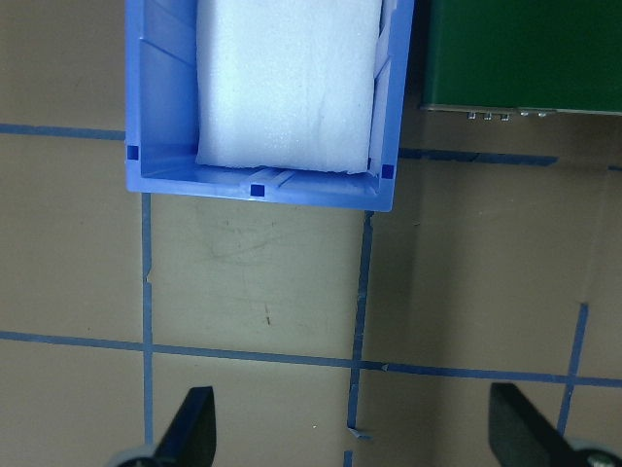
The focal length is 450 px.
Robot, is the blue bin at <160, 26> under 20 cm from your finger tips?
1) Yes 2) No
2)
